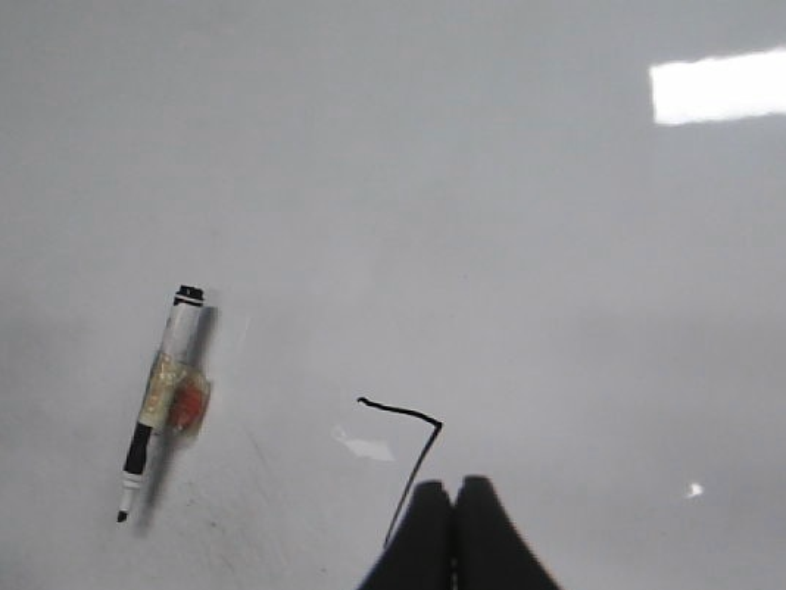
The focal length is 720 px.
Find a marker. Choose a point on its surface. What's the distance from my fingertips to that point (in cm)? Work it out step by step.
Where the fingertips would meet: at (456, 533), depth ≈ 11.7 cm
Marker: at (170, 368), depth ≈ 40.3 cm
Forward = object depth - fingertip depth = 40.3 - 11.7 = 28.6 cm
Right of the fingertips ≈ -15.8 cm
Down from the fingertips ≈ -1.5 cm
Straight-line distance = sqrt(forward^2 + right^2 + down^2) = sqrt(28.6^2 + (-15.8)^2 + (-1.5)^2) = 32.7 cm
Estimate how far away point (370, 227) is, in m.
0.391
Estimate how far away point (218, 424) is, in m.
0.415
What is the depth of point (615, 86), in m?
0.343
